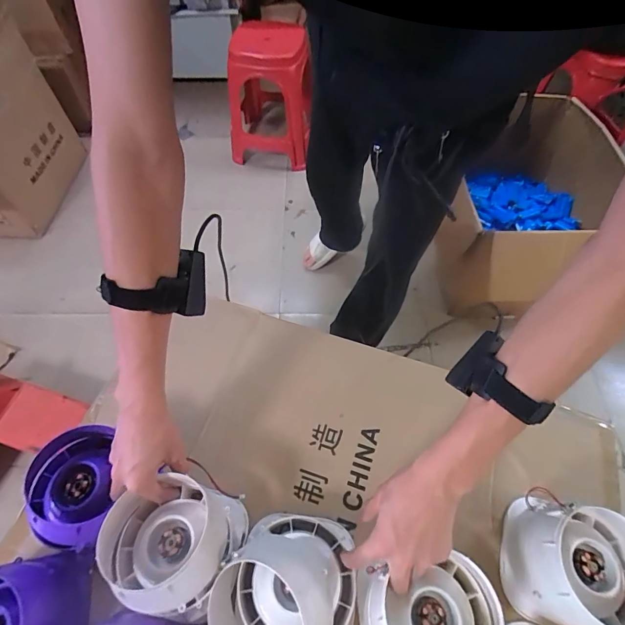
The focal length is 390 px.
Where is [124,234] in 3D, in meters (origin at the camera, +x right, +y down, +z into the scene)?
(-0.154, -0.064, 0.321)

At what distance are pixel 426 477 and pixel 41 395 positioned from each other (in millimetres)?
1080

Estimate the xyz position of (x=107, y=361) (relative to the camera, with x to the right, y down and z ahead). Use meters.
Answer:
(-0.634, 0.152, 1.211)

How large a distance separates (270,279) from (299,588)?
110.3cm

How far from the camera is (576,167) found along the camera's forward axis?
1306 mm

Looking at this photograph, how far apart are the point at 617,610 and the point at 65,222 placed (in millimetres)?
1806

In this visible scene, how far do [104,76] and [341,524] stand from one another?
52.5 cm

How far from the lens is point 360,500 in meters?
0.52

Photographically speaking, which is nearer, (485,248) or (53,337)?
(485,248)

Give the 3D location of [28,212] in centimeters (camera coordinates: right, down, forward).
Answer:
(-102.2, -36.1, 140.9)

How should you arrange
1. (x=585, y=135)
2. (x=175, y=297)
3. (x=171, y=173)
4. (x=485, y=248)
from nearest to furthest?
(x=171, y=173), (x=175, y=297), (x=485, y=248), (x=585, y=135)

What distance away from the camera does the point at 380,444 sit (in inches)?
22.05

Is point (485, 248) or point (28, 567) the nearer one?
point (28, 567)

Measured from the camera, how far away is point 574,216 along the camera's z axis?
127.7 centimetres

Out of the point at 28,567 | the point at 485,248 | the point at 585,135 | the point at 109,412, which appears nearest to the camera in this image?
the point at 28,567

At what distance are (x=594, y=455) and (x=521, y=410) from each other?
0.35 meters

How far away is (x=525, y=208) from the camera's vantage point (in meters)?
1.30

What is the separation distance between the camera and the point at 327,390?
608mm

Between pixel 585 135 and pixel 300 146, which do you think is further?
pixel 300 146

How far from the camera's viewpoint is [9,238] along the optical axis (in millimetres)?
1442

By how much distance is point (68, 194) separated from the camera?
154.9 cm

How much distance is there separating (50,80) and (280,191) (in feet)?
3.14

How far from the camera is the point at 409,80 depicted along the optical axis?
45.1cm
